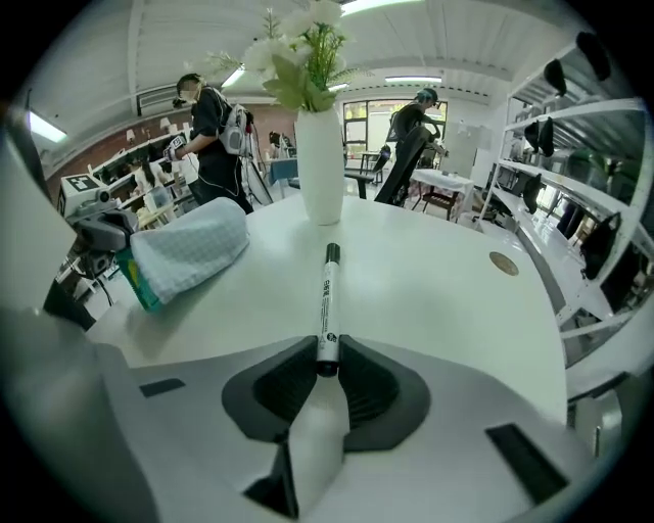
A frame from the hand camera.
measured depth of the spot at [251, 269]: 190 mm
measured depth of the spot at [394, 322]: 125 mm
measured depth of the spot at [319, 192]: 231 mm
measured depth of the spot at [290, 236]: 248 mm
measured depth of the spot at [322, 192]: 230 mm
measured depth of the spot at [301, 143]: 194 mm
